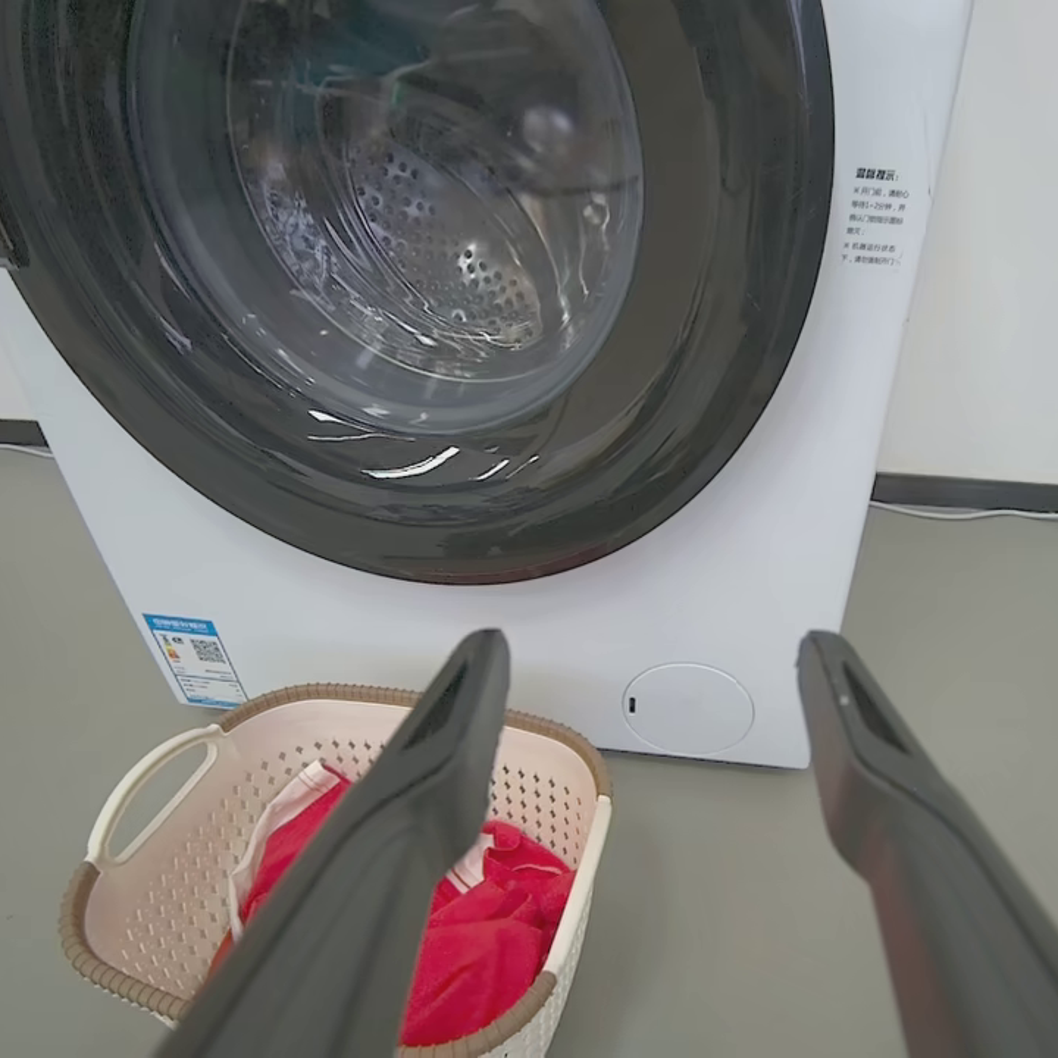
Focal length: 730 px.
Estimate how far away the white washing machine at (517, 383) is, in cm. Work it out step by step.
Real size ≈ 54.7 cm
Opposite edges: (24, 383), (889, 383)
Size in pixels = 889 - 24 = 865 px
Depth = focal length × real size / size in pixels = 730 × 54.7 / 865 = 46.2 cm
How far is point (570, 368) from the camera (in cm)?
40.7
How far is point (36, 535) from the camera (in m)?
0.978
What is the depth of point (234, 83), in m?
0.382
